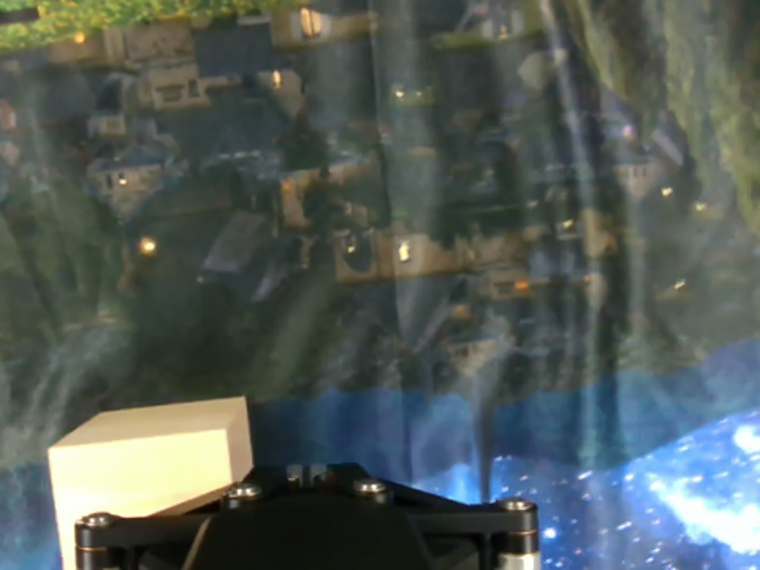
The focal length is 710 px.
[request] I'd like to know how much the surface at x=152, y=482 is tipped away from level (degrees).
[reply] 2 deg
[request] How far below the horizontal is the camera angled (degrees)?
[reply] 85 deg
